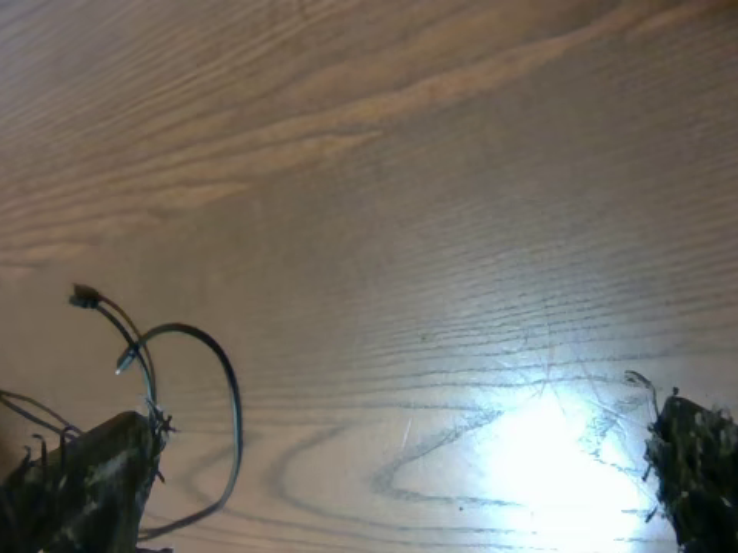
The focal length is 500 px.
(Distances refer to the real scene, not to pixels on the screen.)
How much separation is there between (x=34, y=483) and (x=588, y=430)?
27.3cm

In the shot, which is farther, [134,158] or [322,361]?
[134,158]

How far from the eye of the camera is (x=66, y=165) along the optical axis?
16.91 inches

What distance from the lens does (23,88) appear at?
1.434 feet

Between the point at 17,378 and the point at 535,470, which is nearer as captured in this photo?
the point at 535,470

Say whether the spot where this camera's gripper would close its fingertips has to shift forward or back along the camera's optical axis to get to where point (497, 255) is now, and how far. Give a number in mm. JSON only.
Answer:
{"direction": "forward", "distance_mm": 187}

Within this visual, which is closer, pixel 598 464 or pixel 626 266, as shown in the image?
pixel 626 266

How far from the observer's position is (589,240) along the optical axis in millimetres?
258

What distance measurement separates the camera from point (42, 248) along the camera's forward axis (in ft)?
1.521

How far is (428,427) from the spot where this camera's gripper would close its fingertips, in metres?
0.237

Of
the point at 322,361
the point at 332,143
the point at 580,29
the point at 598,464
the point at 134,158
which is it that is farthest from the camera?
the point at 134,158

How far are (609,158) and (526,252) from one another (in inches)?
2.51

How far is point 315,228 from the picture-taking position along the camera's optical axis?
13.05 inches

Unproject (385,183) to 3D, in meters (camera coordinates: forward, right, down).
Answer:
(0.305, 0.010, -0.057)

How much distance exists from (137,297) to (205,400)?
10.3 cm

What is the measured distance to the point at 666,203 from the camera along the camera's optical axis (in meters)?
0.240

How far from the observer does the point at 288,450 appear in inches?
14.78

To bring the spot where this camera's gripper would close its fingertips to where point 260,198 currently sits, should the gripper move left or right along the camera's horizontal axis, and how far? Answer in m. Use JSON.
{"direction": "left", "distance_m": 0.078}

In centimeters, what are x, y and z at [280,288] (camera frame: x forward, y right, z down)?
(35.2, -6.1, 0.8)

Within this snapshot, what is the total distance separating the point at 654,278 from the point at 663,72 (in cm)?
10.0

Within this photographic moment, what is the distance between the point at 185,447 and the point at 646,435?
1.146ft

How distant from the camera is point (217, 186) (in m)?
0.362

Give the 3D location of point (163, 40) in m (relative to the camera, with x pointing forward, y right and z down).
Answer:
(0.361, -0.147, -0.170)

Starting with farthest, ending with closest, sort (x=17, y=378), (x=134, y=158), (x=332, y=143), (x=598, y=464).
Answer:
1. (x=17, y=378)
2. (x=134, y=158)
3. (x=332, y=143)
4. (x=598, y=464)

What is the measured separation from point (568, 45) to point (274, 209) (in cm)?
20.4

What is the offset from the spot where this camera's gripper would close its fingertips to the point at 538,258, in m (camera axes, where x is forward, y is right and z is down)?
(0.177, 0.090, -0.044)

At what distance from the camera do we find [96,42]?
39.0 cm
